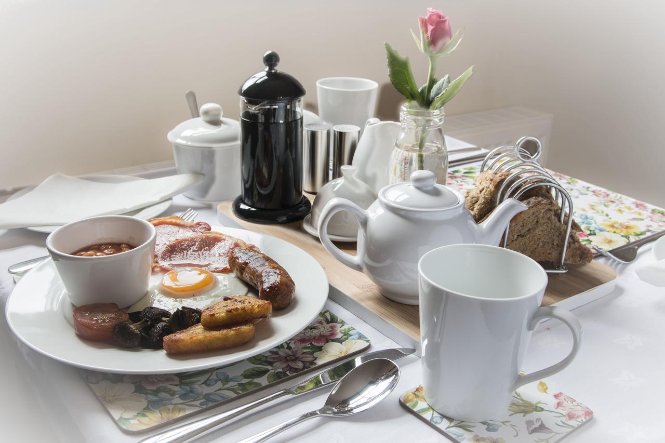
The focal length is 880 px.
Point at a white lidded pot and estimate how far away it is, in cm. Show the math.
Location: (411, 230)
Opposite edges: (328, 250), (525, 206)
Size in pixels = sqrt((525 - 328)^2 + (250 - 206)^2) = 202 px
Actual size ≈ 16.9 cm
Depth = focal length * actual size / size in pixels = 880 * 16.9 / 202 = 73.6 cm
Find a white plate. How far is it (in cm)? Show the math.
Location: (66, 346)
Opposite edges: (16, 333), (327, 296)
Size in pixels = sqrt((327 - 16)^2 + (333 - 296)^2) = 313 px
Actual size ≈ 24.6 cm
Depth = focal length * actual size / size in pixels = 880 * 24.6 / 313 = 69.2 cm
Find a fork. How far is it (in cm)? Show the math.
Location: (38, 259)
Opposite edges: (7, 270), (198, 213)
Size in pixels = sqrt((198 - 7)^2 + (270 - 213)^2) = 199 px
Actual size ≈ 18.4 cm
Depth = focal length * actual size / size in pixels = 880 * 18.4 / 199 = 81.4 cm
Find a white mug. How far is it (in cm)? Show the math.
Location: (481, 328)
Opposite edges: (470, 421), (490, 246)
Size in pixels = sqrt((490 - 470)^2 + (421 - 246)^2) = 176 px
Actual size ≈ 12.1 cm
Depth = focal length * actual size / size in pixels = 880 * 12.1 / 176 = 60.5 cm
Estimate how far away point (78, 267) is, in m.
0.694
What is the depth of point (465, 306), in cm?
58.4
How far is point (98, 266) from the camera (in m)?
0.697
